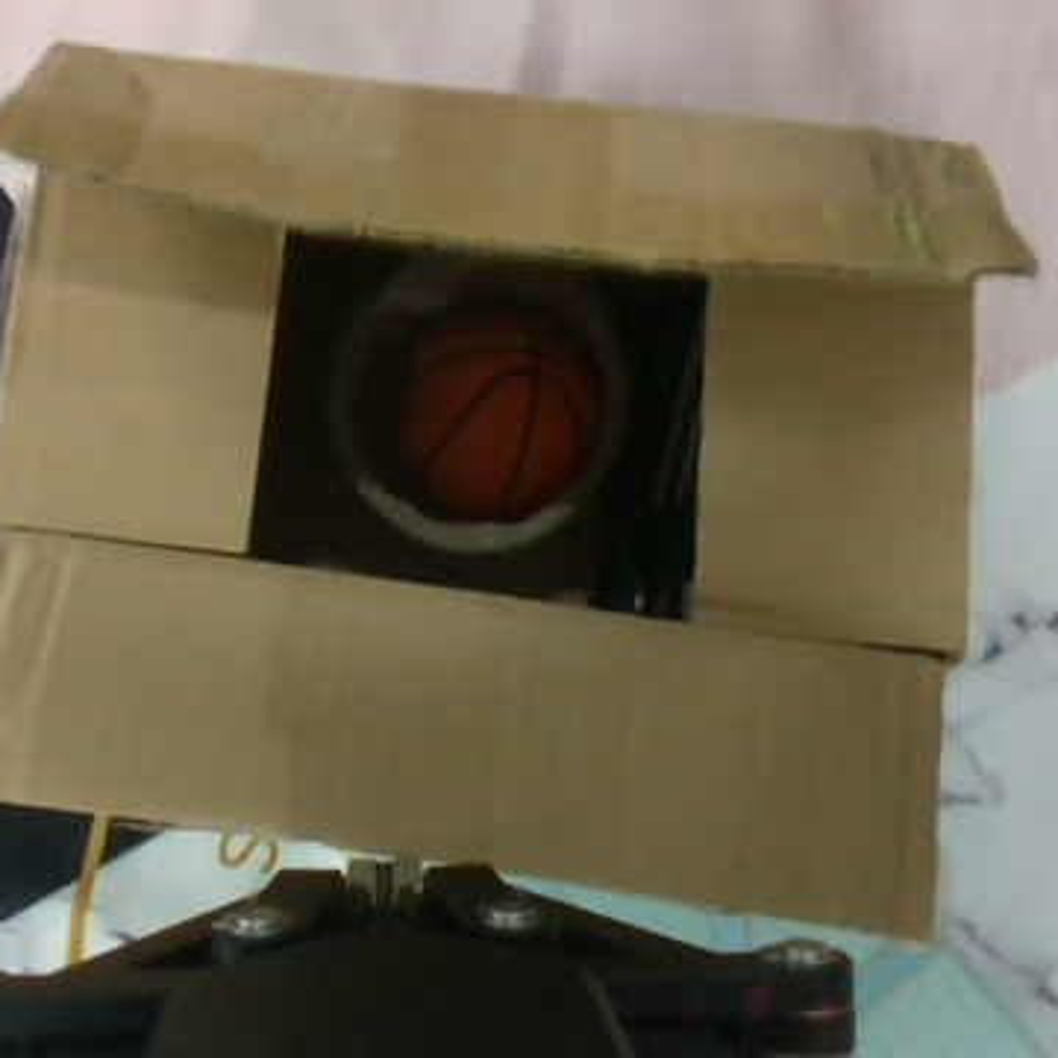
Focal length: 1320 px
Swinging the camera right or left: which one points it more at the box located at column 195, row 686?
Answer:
Left
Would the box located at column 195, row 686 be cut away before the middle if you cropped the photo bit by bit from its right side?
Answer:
No
